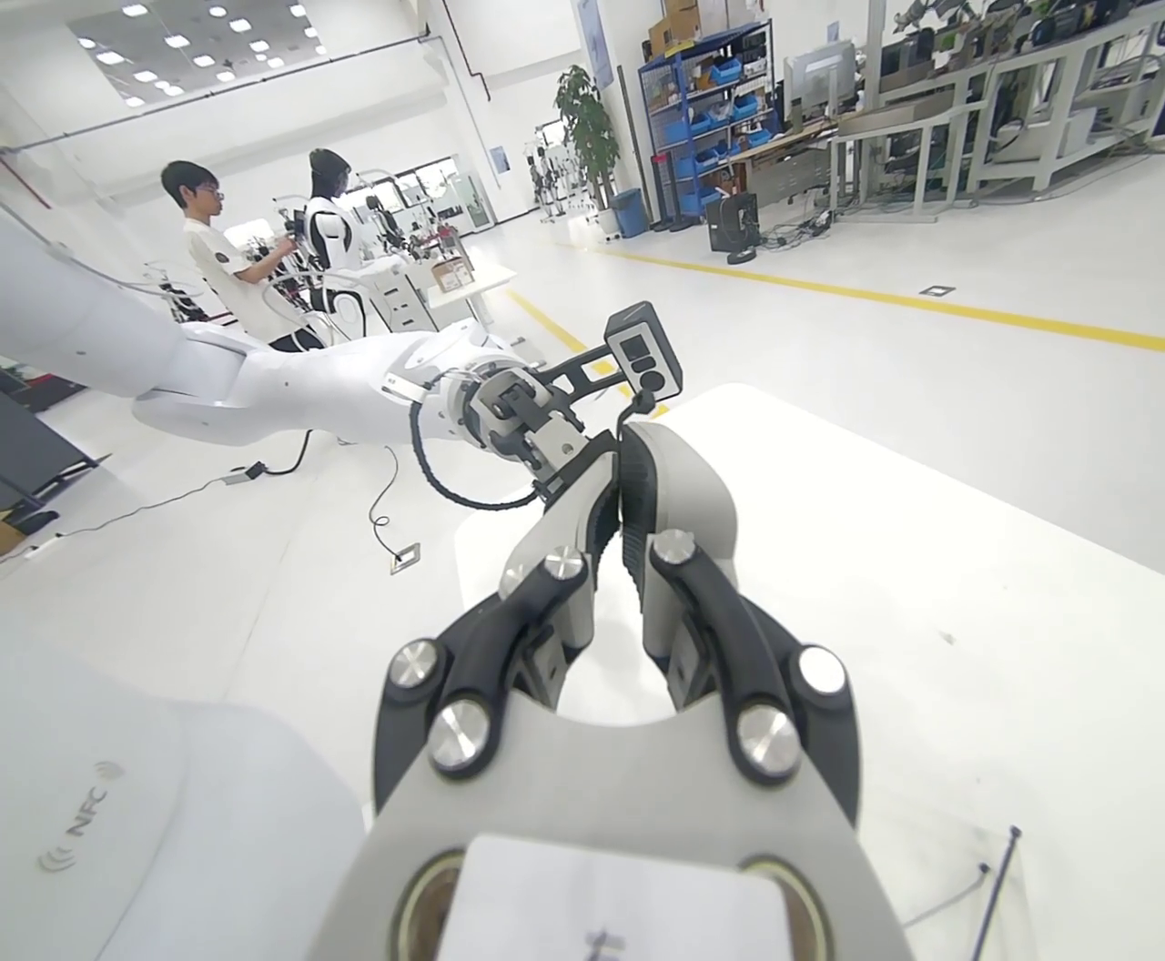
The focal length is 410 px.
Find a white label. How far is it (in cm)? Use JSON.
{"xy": [528, 899], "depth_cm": 4.3}
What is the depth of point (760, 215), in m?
3.876
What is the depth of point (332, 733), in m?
1.214
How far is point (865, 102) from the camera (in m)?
3.176
